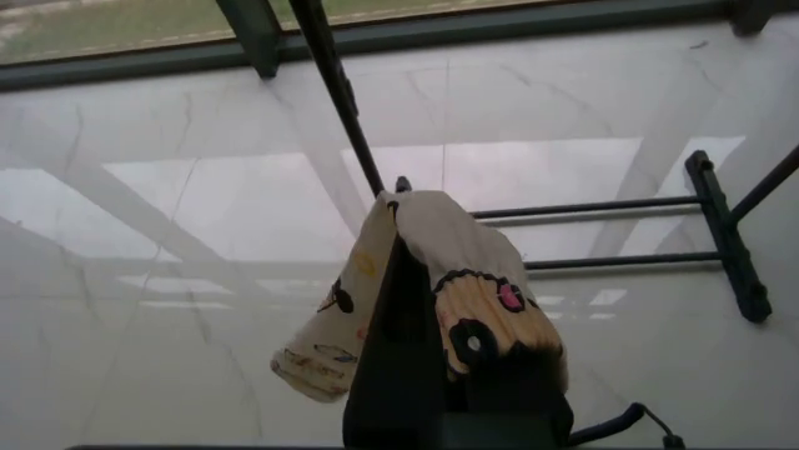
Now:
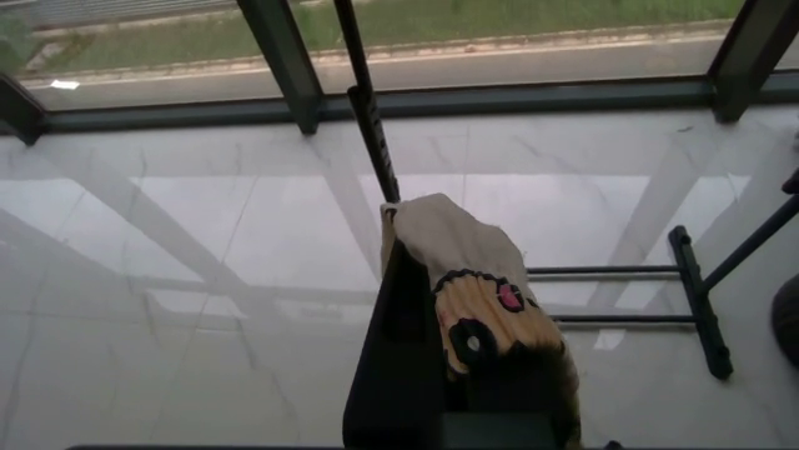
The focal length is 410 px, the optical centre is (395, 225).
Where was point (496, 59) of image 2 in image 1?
out of view
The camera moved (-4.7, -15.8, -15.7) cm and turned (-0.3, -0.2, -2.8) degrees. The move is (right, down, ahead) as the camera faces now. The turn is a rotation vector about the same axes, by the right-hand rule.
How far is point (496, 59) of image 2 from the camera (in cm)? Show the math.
In image 1: out of view, so can't triangulate
Depth ~ 97.2 cm
